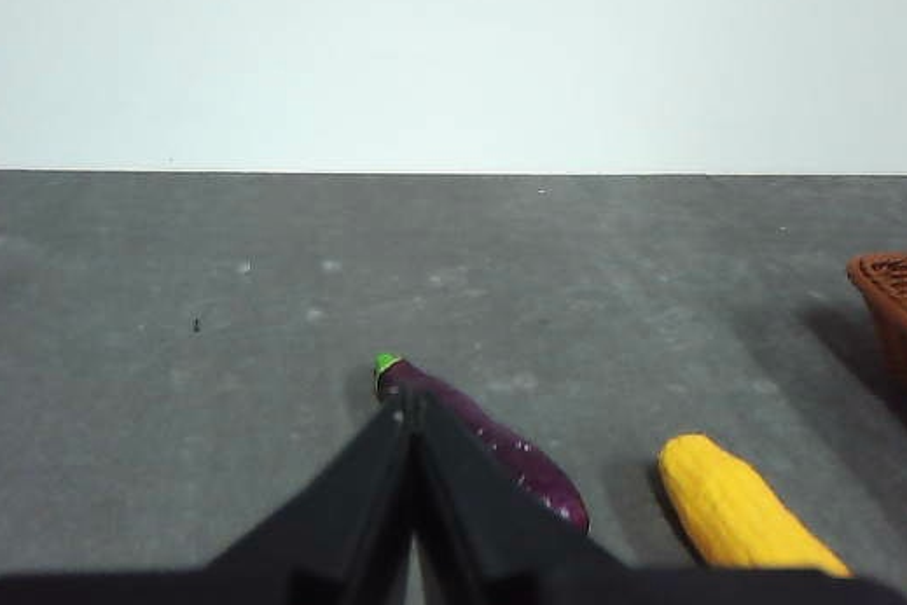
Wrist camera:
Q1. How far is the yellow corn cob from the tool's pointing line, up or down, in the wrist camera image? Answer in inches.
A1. 6.1 down

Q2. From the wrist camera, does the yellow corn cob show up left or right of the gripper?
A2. right

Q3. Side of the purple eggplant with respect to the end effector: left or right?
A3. right

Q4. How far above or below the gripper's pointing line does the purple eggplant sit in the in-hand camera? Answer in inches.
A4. 5.7 down

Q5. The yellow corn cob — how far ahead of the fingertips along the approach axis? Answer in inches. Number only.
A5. 6.6

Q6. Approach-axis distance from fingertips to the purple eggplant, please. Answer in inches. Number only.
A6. 7.4

